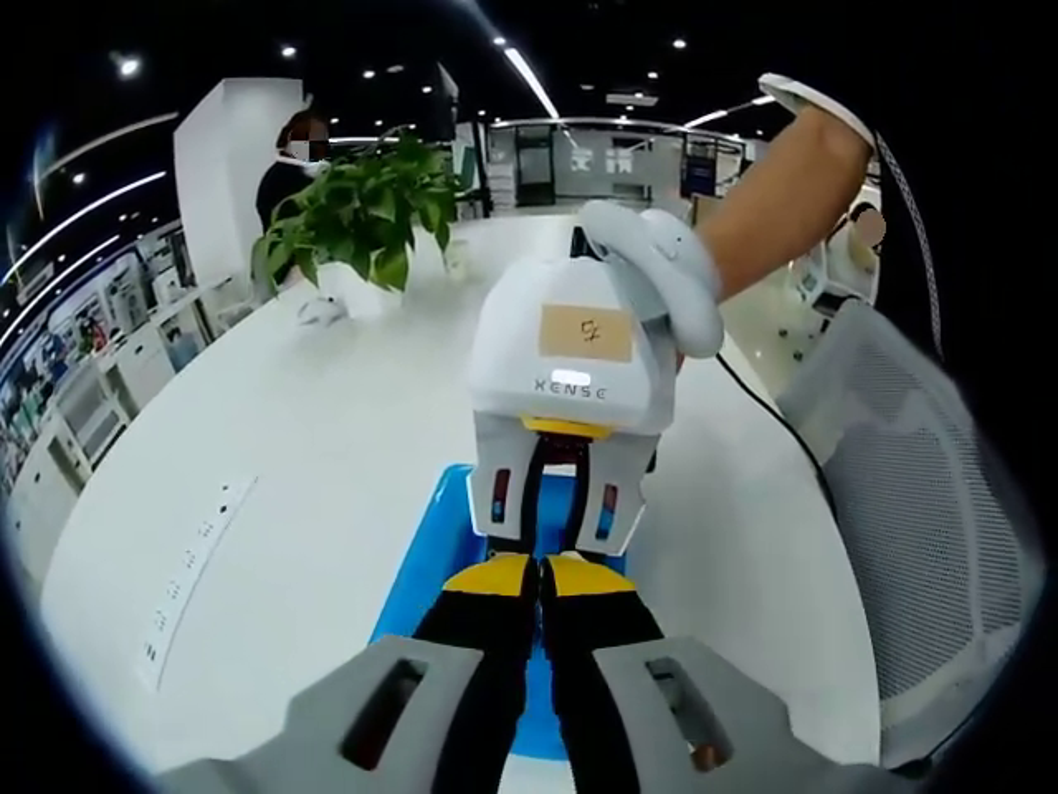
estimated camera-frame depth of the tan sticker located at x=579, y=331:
9.6 cm
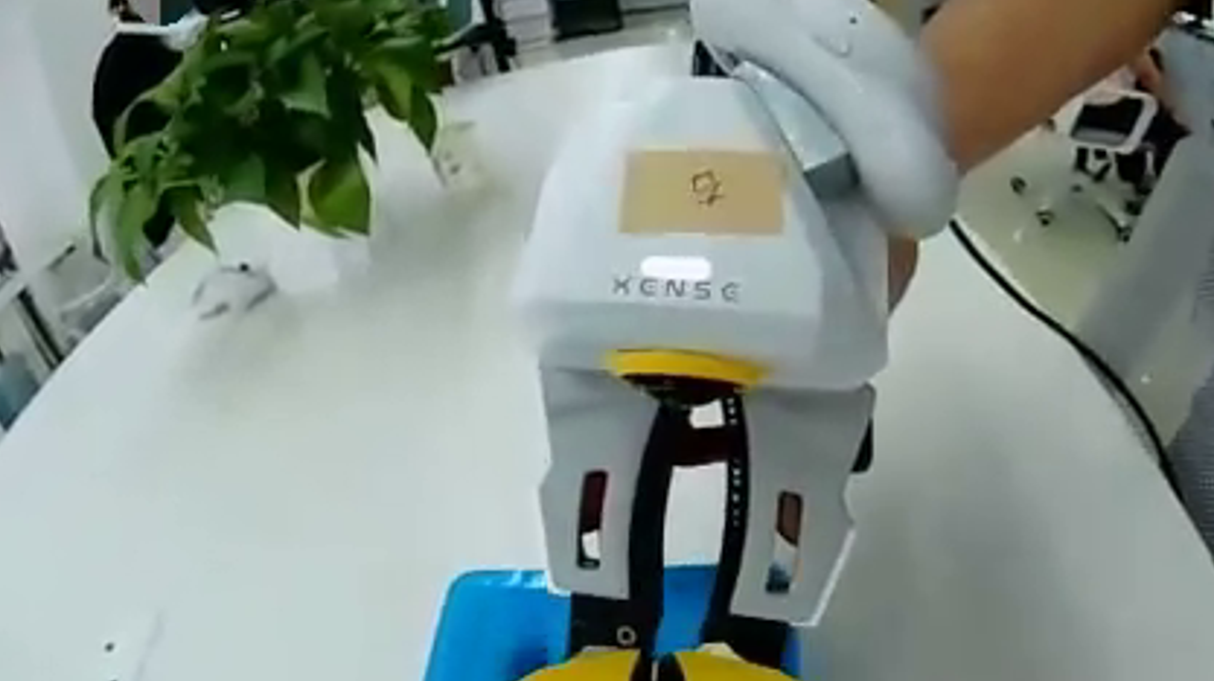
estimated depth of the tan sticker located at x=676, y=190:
9.5 cm
